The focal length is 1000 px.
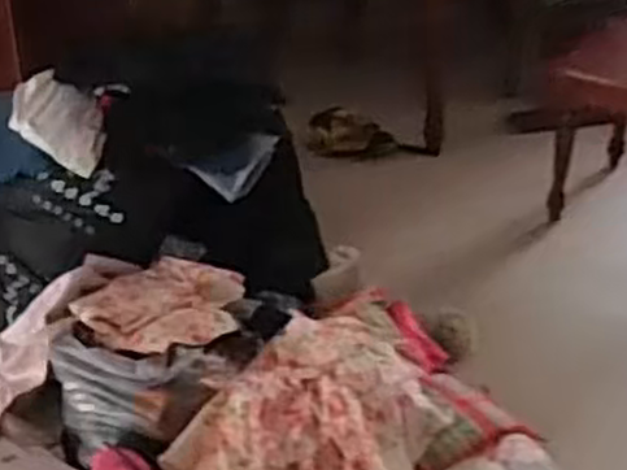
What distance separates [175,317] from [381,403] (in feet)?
1.563

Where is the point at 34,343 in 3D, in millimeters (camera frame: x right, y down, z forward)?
(-591, 233, 2087)

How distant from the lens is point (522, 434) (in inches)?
75.90

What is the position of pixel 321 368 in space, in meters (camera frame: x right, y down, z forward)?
(0.012, 0.240, 1.852)

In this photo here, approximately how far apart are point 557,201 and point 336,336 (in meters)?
0.966

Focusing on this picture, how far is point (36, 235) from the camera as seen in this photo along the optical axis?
7.371ft

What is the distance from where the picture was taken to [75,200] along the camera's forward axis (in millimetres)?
2152

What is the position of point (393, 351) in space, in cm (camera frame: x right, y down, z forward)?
(14.4, 21.2, 189.7)

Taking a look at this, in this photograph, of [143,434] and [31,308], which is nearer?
[143,434]

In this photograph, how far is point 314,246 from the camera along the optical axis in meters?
2.293

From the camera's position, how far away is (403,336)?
1941 millimetres

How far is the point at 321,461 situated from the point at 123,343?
1.575 feet

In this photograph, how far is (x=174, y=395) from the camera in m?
1.879

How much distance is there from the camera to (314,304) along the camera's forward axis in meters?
2.268

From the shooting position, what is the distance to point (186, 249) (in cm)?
223.0

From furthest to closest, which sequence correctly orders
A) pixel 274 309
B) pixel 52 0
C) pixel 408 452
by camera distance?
pixel 52 0, pixel 274 309, pixel 408 452

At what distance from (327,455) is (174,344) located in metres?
0.387

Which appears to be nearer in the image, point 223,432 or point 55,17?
point 223,432

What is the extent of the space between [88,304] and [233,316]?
306 mm

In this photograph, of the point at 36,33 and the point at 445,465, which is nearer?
the point at 445,465

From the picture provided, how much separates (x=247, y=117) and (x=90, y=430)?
75.6cm

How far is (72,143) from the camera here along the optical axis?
2125mm

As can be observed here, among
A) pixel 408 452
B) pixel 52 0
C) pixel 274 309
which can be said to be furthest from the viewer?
pixel 52 0
